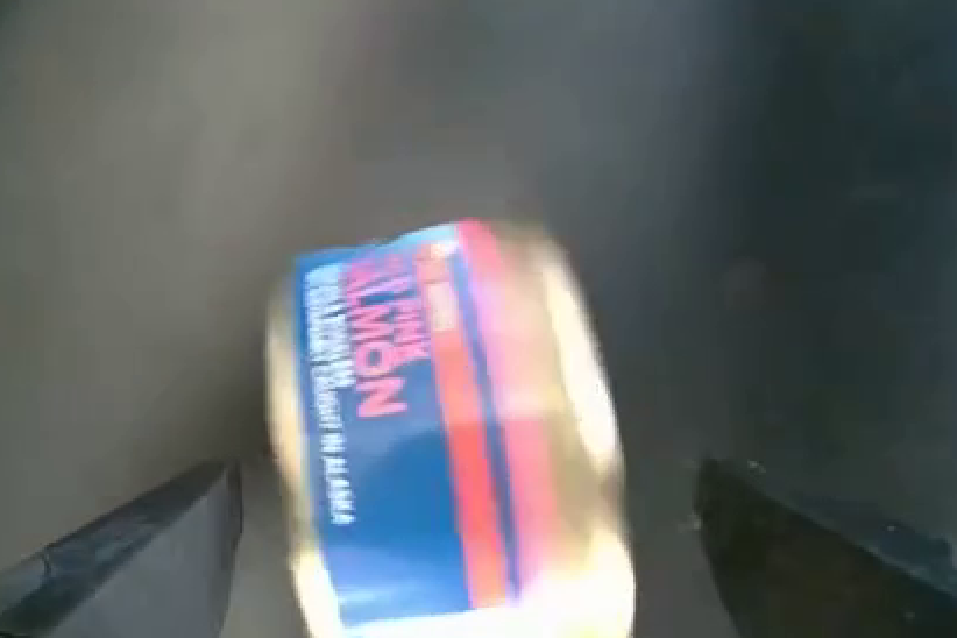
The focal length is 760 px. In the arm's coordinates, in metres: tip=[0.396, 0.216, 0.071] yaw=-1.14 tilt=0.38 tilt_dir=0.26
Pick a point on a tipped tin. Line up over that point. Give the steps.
Tipped tin: pixel (452, 462)
Spot straight below the gripper: (481, 485)
Error right in the picture ≈ -0.006 m
Error up in the picture ≈ 0.005 m
Picture right, in the arm's axes = (cos(yaw), sin(yaw)) = (cos(-1.14), sin(-1.14)) = (0.418, -0.909)
Picture up, in the arm's axes = (-sin(yaw), cos(yaw)) = (0.909, 0.418)
Move = error right × picture right + error up × picture up = -0.006 × (0.418, -0.909) + 0.005 × (0.909, 0.418) = (0.002, 0.008) m
New position = tip + move = (0.396, 0.216) + (0.002, 0.008) = (0.398, 0.224) m
Length of the move = √(0.002² + 0.008²) = 0.008 m
Lined up already (within 0.02 m)? 0.008 < 0.02, so yes
